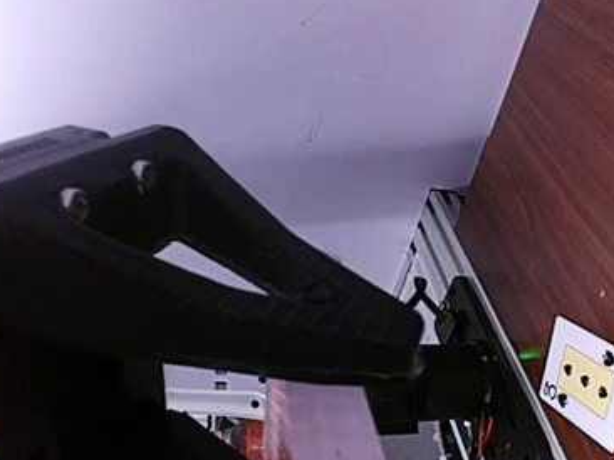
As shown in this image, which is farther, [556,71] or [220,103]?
[220,103]

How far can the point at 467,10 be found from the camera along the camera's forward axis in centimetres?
47.0

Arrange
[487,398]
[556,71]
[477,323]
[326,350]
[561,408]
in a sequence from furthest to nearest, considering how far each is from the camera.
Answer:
1. [477,323]
2. [487,398]
3. [556,71]
4. [561,408]
5. [326,350]

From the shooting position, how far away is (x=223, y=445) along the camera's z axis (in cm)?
15.6

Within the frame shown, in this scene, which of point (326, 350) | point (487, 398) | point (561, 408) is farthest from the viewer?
point (487, 398)

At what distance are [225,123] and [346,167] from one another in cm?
13.0

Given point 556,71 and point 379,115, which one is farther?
point 379,115

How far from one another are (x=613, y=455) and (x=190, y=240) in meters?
0.300

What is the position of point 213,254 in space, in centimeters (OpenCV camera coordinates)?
(-2.0, 0.5, 12.0)

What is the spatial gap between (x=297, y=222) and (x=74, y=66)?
0.921 ft

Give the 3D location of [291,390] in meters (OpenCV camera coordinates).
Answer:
(-0.003, 0.024, 0.085)

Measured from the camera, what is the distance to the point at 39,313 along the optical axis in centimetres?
8.6

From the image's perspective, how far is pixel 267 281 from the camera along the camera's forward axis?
0.109m

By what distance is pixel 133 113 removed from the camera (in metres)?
0.517

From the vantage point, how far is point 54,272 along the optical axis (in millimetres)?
84

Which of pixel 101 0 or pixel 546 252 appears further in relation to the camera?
pixel 101 0

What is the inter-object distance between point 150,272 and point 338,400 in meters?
0.034

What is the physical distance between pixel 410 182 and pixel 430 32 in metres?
0.167

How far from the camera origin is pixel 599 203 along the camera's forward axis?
0.328 metres

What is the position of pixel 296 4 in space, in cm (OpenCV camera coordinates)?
(-1.3, -19.2, 46.2)

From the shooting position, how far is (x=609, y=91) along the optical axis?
322 millimetres

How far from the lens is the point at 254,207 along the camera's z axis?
11.9 cm

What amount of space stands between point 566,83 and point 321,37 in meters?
0.218
